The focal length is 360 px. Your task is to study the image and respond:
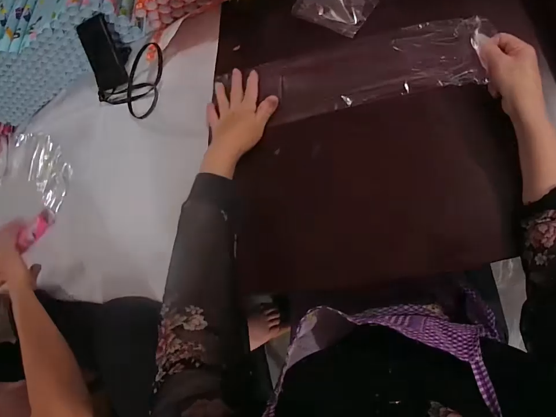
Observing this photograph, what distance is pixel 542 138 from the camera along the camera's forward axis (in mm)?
291

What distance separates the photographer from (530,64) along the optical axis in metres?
0.289

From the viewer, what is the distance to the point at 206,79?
601mm

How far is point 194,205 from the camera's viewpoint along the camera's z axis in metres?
0.451

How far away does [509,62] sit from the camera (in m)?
0.297

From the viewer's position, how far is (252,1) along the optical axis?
1.979ft

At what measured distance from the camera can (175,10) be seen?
2.011 ft

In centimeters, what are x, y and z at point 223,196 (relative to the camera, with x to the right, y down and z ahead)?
(-7.2, -1.5, 47.2)

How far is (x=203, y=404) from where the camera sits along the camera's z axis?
0.270 m

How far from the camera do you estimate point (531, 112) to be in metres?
0.292

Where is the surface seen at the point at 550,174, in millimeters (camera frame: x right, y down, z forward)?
(284, -34, 294)

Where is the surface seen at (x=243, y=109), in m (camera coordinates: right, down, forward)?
(-0.055, -0.147, 0.518)
